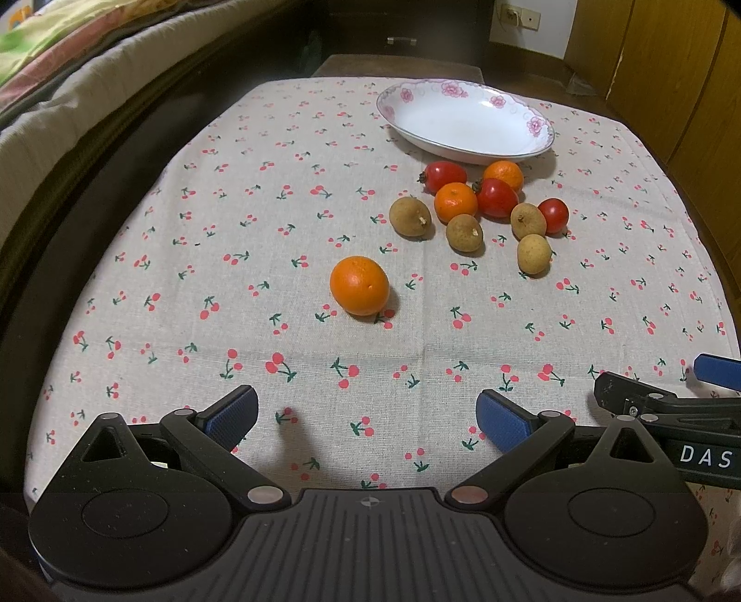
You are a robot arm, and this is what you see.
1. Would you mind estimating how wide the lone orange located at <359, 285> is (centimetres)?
~3.2 centimetres
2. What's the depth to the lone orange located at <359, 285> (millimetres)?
~189 millimetres
